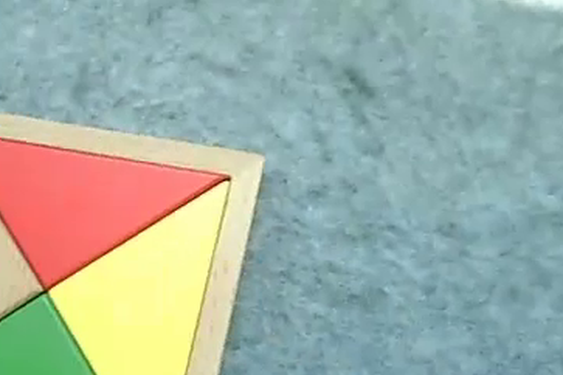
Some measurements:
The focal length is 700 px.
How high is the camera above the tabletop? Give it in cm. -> approximately 21.7 cm
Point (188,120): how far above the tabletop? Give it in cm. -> approximately 0.0 cm
